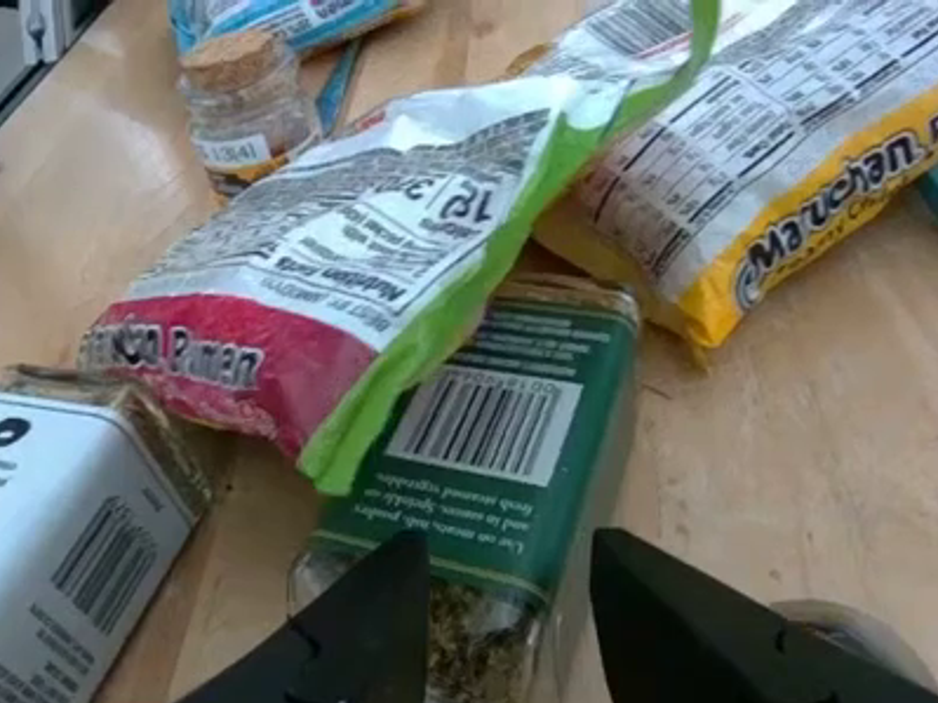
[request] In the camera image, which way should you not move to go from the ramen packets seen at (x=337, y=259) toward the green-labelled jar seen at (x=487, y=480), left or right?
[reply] left
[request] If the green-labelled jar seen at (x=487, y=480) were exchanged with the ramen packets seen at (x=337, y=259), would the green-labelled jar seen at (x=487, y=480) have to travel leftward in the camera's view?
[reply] yes
